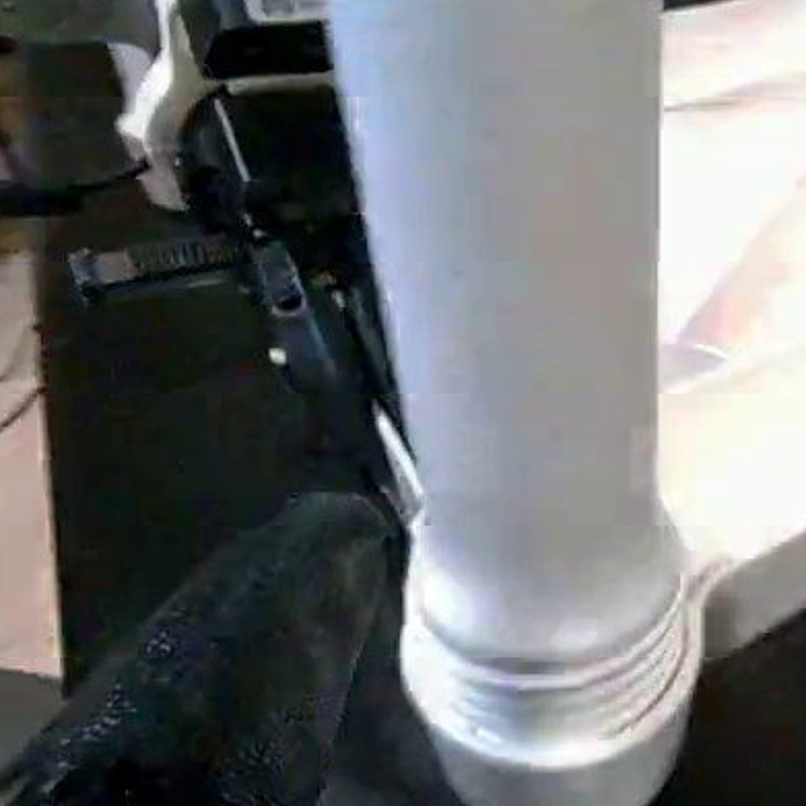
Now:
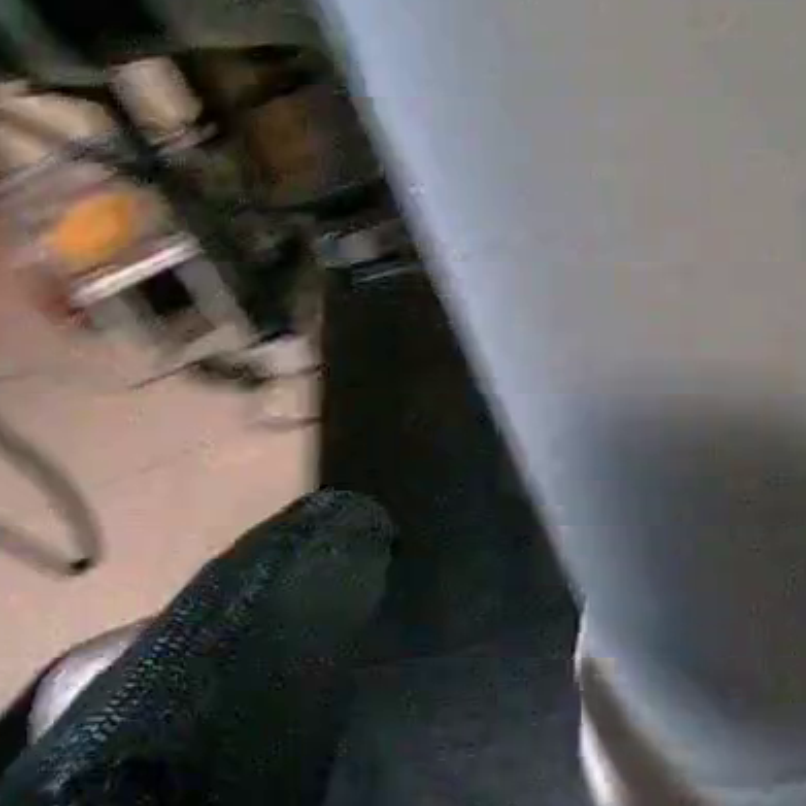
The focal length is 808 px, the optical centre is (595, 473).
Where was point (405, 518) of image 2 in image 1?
[177, 521]
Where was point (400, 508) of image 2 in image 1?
[171, 512]
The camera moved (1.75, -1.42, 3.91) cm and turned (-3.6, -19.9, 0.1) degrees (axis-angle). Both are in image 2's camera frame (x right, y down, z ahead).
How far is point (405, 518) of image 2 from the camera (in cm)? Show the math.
Match in image 1: (177, 521)
Lens distortion: small
Corrected for the turn = (177, 521) rotated by (3.6, 19.9, -0.1) degrees = (490, 468)
Disparity in x = 490 - 405 = 85 px
Pixels from centre = 490 - 595 = -105 px
Depth = (focal length · move right - pixels from centre · move ahead) / disparity = (808 · 1.75 - (-105) · 3.91) / 85 = (1414 - (-410.55)) / 85 = 1824.55 / 85 = 21.5 cm
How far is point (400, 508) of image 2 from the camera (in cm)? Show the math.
Match in image 1: (171, 512)
Lens distortion: small
Corrected for the turn = (171, 512) rotated by (3.6, 19.9, -0.1) degrees = (485, 460)
Disparity in x = 485 - 400 = 85 px
Pixels from centre = 485 - 595 = -110 px
Depth = (focal length · move right - pixels from centre · move ahead) / disparity = (808 · 1.75 - (-110) · 3.91) / 85 = (1414 - (-430.1)) / 85 = 1844.1 / 85 = 21.7 cm
